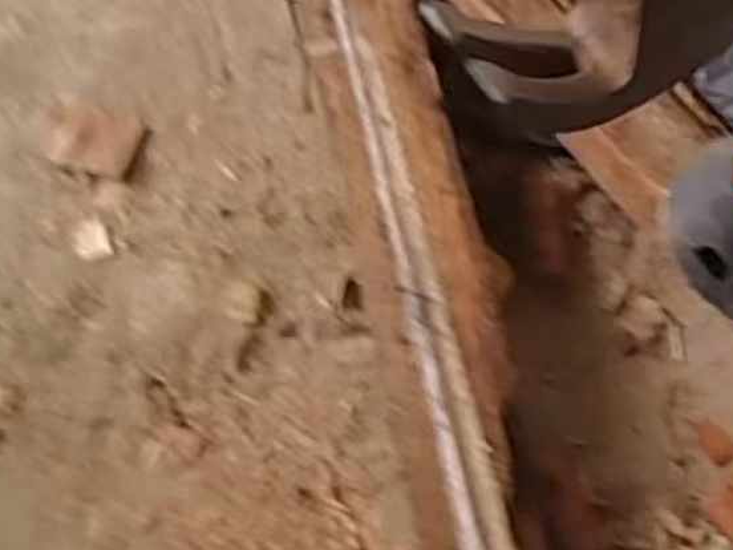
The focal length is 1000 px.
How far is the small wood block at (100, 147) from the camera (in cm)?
59.4
